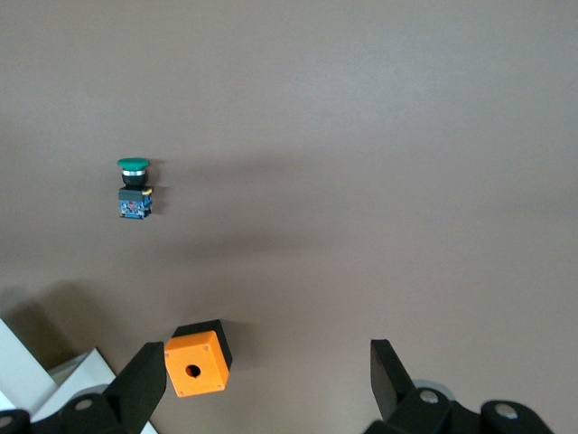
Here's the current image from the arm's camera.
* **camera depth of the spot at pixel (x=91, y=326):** 55 centimeters
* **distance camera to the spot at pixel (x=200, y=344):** 48 centimeters
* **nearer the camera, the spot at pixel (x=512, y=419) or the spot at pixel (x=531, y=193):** the spot at pixel (x=512, y=419)
